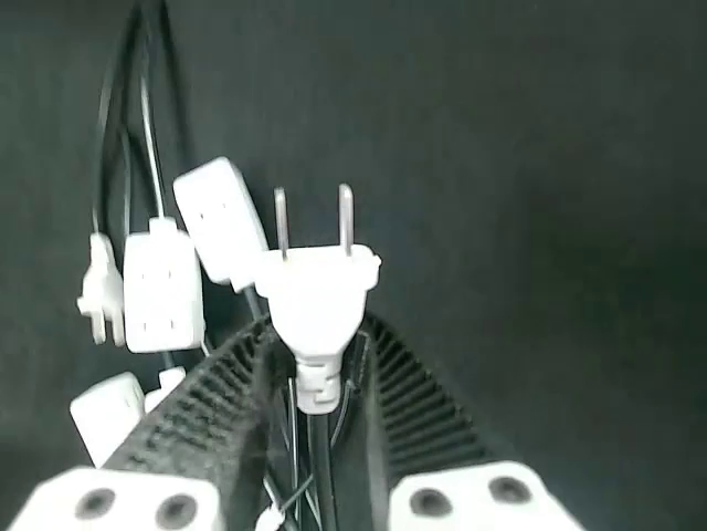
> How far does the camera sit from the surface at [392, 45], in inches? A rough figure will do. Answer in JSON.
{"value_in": 10}
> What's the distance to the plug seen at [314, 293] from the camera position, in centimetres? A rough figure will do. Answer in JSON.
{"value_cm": 12}
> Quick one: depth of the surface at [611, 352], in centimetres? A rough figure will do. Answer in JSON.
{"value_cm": 22}
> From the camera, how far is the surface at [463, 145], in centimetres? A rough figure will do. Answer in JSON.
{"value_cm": 24}
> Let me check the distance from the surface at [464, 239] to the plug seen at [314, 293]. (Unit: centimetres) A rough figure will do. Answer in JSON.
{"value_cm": 14}
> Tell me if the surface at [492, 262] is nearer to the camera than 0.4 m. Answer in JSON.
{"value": true}
